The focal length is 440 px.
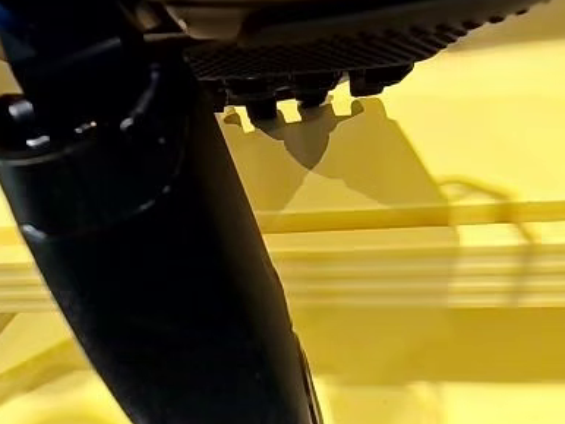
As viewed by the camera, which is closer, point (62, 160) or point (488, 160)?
point (62, 160)

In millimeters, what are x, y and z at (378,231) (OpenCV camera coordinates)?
(35, 7, 166)

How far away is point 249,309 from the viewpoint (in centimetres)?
8.2

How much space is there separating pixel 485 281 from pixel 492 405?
36.2 centimetres

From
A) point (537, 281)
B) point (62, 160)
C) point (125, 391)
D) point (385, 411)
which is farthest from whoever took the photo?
point (385, 411)

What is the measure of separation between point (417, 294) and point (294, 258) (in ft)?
0.17

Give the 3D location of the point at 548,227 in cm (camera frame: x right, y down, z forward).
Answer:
(8.8, 0.5, 15.4)

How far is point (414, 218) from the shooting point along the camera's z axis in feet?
0.55

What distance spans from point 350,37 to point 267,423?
7.7 cm

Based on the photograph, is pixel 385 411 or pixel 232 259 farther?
pixel 385 411

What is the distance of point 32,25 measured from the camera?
0.06m

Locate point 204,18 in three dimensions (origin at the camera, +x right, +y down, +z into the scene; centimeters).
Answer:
(-1.1, -2.7, 5.9)

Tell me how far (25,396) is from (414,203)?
588 mm

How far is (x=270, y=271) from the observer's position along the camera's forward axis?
0.289ft

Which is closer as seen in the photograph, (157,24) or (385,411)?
(157,24)

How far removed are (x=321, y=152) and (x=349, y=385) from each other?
1.221 feet

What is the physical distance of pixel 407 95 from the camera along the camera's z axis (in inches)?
8.04

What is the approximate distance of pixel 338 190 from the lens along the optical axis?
177mm

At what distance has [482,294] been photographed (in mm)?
176

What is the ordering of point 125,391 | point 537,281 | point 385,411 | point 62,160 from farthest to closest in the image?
1. point 385,411
2. point 537,281
3. point 125,391
4. point 62,160

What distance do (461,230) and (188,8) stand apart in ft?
0.43

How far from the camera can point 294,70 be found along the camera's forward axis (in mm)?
82

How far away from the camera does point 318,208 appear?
173 mm
